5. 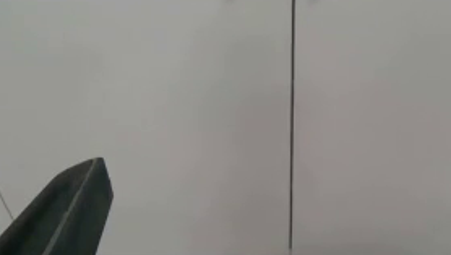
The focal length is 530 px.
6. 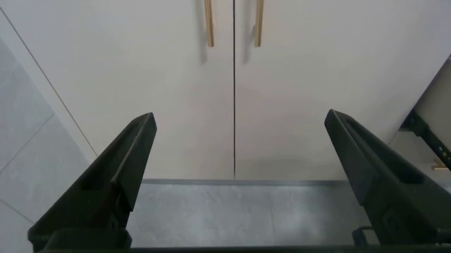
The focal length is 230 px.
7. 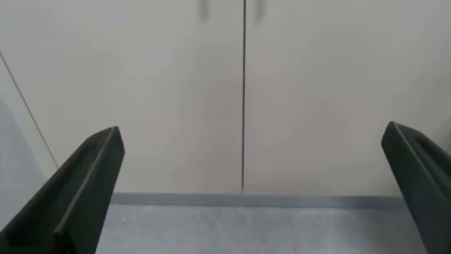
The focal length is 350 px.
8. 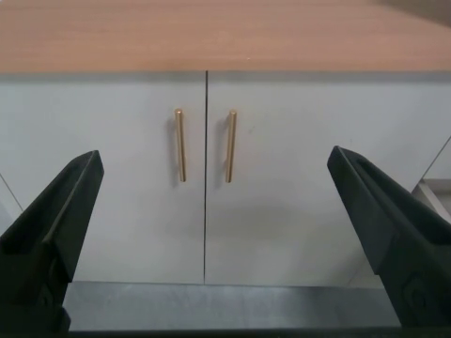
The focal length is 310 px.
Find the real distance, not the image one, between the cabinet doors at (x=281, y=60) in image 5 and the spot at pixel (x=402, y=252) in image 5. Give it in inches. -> Approx. 15.4 inches
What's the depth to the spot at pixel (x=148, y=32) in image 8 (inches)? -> Approx. 19.6 inches
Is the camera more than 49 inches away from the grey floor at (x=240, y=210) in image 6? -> No
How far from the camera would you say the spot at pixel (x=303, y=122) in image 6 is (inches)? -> Approx. 22.9 inches
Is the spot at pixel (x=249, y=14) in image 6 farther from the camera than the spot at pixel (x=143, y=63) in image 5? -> No
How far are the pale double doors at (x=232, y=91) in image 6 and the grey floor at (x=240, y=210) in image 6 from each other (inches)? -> Approx. 19.2 inches
